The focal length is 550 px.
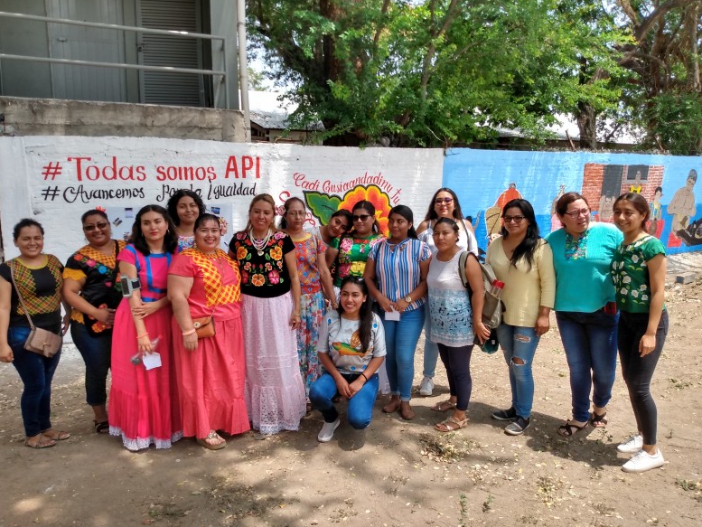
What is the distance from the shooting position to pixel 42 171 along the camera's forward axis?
5622 millimetres

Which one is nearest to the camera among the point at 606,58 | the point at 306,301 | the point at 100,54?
the point at 306,301

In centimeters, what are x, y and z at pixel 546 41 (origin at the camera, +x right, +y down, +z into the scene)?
(316, -360, 897)

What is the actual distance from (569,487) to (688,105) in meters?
13.3

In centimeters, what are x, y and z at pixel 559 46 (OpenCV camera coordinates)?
(354, -367, 939)

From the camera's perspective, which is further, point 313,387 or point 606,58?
point 606,58

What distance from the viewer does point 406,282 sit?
4123 mm

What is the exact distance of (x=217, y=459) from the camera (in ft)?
12.1

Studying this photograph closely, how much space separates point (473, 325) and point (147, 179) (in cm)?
402

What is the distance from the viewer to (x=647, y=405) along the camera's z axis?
11.7 ft

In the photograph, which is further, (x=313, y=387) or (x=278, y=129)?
(x=278, y=129)

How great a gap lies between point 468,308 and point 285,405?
1506mm

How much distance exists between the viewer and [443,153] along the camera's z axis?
26.7ft

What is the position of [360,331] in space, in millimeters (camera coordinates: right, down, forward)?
(70, 476, 3880)

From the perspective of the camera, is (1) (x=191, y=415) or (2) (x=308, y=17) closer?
(1) (x=191, y=415)

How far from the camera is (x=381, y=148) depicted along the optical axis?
761 centimetres

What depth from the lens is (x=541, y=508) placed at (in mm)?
3204

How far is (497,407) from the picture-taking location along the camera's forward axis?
4.65 m

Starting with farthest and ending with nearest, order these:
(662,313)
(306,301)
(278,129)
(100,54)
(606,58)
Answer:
(278,129) → (606,58) → (100,54) → (306,301) → (662,313)

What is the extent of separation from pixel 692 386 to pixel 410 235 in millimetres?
3193

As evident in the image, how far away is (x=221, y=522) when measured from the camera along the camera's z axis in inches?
120

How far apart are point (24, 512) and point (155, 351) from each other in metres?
1.13

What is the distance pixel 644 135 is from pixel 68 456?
56.0ft
